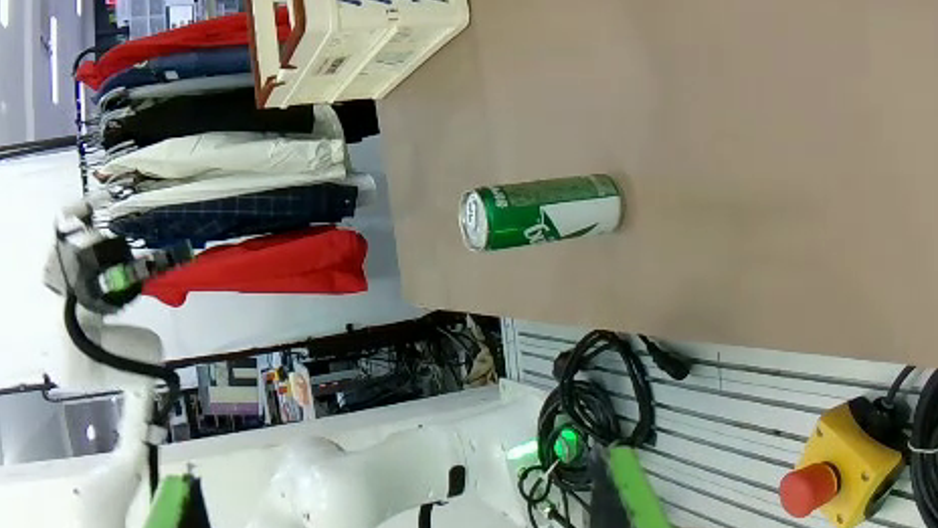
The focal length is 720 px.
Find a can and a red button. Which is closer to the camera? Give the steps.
Can: pixel (530, 213), depth ≈ 56.7 cm
Red button: pixel (809, 486), depth ≈ 47.5 cm
Compare the depths: 47.5 < 56.7
Closer to the camera: red button
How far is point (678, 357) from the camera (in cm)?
75.4
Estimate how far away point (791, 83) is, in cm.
40.4
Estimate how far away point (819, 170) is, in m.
0.393
